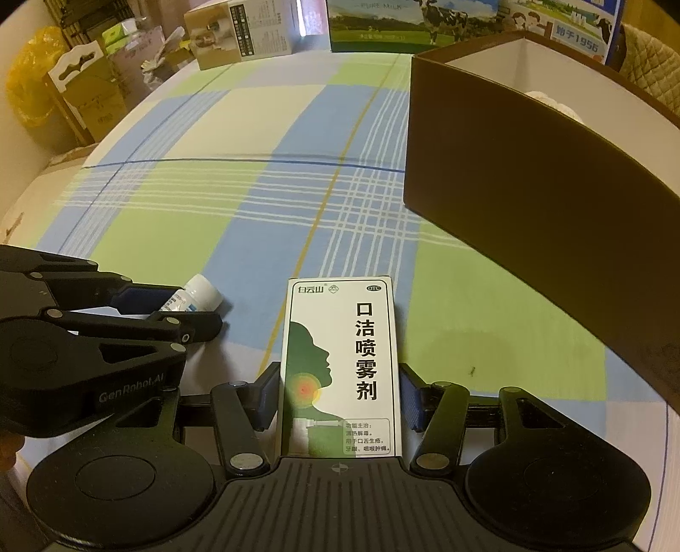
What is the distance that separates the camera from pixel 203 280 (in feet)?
0.601

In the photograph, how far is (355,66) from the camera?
38.8 centimetres

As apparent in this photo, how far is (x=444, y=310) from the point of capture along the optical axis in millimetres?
189

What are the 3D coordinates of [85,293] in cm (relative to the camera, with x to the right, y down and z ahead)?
(-13.8, 0.0, 13.3)

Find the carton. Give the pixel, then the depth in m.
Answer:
(340,364), 0.131 m

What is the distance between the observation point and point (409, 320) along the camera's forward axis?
18.8 cm

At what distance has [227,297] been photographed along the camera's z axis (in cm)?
20.5

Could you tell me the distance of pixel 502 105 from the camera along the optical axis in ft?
0.389

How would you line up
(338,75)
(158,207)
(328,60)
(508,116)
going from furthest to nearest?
(328,60) > (338,75) > (158,207) > (508,116)

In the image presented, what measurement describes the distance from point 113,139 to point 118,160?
0.098 meters

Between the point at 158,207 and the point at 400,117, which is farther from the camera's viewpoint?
the point at 400,117

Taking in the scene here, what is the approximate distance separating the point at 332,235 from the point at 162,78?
1138mm

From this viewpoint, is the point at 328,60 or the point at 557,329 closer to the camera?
the point at 557,329

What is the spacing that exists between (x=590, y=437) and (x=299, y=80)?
47.6 centimetres

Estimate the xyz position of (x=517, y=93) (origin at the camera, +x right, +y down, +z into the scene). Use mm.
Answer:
(83, -93, 108)

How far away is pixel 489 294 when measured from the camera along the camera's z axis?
0.192m

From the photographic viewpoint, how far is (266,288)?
0.678 ft

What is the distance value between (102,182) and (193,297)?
287 mm
